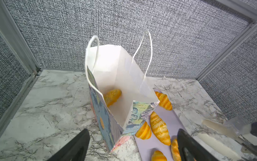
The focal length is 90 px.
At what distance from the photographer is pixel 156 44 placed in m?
0.55

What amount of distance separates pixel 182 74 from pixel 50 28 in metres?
0.90

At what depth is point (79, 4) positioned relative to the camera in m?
0.35

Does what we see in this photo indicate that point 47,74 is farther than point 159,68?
No

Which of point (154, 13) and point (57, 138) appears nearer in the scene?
point (57, 138)

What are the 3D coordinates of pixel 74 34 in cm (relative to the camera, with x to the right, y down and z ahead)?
(-27.4, -21.4, 42.2)

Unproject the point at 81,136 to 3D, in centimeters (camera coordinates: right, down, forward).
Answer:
(-4.7, 4.7, 8.2)

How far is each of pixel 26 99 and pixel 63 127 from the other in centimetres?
20.0

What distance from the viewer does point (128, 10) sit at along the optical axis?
39.8cm

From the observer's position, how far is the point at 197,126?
1.625ft

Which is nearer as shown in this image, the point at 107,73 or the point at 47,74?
the point at 107,73

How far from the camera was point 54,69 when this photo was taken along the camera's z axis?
0.50 meters

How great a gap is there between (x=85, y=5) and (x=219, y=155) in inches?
33.95

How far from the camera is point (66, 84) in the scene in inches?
17.69

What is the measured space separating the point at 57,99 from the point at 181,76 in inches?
34.34

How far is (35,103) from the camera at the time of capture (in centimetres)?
36.2

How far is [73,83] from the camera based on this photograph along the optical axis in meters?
0.46
